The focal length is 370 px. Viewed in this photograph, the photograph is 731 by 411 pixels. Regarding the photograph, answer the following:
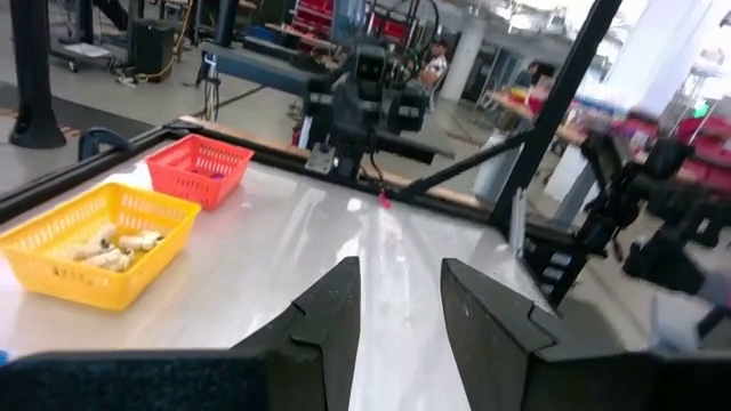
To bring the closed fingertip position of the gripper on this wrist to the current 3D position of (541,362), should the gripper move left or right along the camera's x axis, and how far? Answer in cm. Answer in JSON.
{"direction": "right", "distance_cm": 1.6}

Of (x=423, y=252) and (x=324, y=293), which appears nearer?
(x=324, y=293)

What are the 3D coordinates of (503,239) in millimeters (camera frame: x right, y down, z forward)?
(288, 64, 790)

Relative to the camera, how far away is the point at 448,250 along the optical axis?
659 millimetres

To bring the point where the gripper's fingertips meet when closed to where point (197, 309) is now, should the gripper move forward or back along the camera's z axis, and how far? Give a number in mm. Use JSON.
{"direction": "forward", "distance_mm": 267}

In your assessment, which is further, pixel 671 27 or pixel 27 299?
pixel 671 27

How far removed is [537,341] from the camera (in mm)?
61

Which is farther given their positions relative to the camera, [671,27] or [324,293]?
[671,27]

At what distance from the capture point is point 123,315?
34.5cm

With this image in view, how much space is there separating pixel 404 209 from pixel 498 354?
0.70 m

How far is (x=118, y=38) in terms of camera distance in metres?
4.13

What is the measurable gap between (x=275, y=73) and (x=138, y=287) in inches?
32.56

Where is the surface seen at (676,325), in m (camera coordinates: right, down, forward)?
(0.811, 0.307, 0.963)

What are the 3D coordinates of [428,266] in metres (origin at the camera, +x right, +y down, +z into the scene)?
(0.096, 0.091, 0.589)

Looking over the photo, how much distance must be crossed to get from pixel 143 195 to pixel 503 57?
169.95 inches

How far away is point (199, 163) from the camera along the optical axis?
65.2 centimetres

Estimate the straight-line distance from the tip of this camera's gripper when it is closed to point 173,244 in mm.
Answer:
367

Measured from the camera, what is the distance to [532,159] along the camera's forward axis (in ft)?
2.53

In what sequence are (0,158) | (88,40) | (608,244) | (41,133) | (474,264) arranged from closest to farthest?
(474,264) → (608,244) → (0,158) → (41,133) → (88,40)

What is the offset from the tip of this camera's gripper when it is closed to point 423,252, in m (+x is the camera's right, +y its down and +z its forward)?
(0.082, 0.055, 0.516)

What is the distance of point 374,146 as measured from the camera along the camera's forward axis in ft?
2.46

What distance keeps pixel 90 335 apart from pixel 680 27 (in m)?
4.09

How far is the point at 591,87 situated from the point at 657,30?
107.7 centimetres

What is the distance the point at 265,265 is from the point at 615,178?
73.4 cm

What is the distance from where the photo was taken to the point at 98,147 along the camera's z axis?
611 millimetres

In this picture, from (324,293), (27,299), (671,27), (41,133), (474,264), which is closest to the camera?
(324,293)

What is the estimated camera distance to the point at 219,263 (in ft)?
1.48
